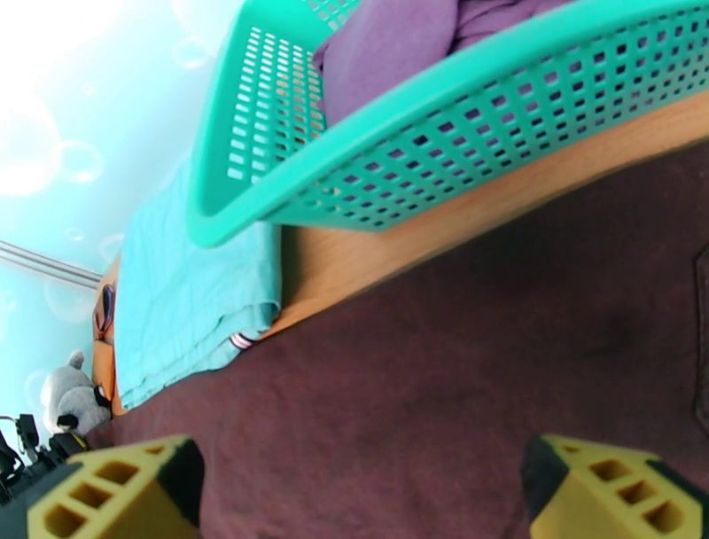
(1) To reach the purple garment at (382, 44), does the folded teal cloth at (186, 292) need to go left or right, judging by the image? Answer in JSON.
Solution: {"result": "right"}
(2) which direction does the green basket at (257, 123) need to go to line up with the gripper, right or left as seen in the picture? Answer in JSON.
Solution: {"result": "right"}
(3) Would you say the green basket at (257, 123) is farther from the viewer than the folded teal cloth at (186, 292), or closer to the viewer? Answer in JSON.
Solution: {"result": "closer"}
(4) do the fingertips undershoot the purple garment at (382, 44) when the gripper goes 0.11 meters forward? Answer in JSON.
Solution: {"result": true}
(5) On the screen, to get to the purple garment at (382, 44), which vertical direction does the folded teal cloth at (186, 292) need to take? Answer in JSON.
Solution: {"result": "up"}
(6) Starting at the green basket at (257, 123) in the picture, would you move down or up to reach the folded teal cloth at (186, 292)? Answer in JSON.
Solution: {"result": "down"}
